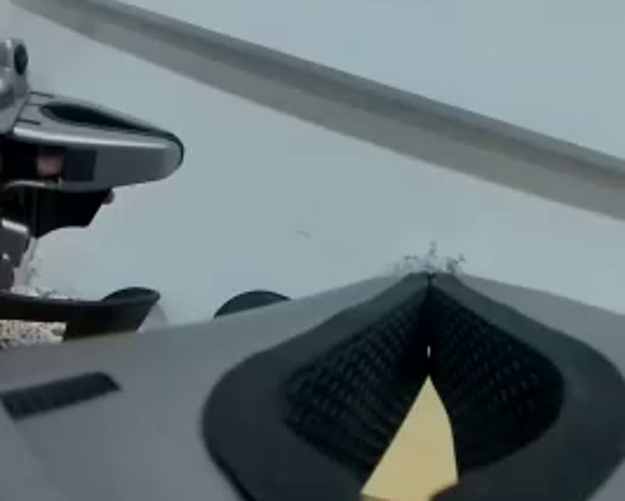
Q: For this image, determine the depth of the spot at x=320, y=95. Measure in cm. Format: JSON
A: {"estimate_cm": 115.6}
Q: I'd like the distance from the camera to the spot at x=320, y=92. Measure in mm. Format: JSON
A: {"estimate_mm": 1154}
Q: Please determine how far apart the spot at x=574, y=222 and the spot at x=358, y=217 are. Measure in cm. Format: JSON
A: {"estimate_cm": 71.0}
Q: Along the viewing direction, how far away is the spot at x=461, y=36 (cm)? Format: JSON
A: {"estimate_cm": 85.0}
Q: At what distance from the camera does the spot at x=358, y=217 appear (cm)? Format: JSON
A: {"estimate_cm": 114.5}
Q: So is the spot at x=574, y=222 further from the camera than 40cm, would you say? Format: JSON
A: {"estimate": true}
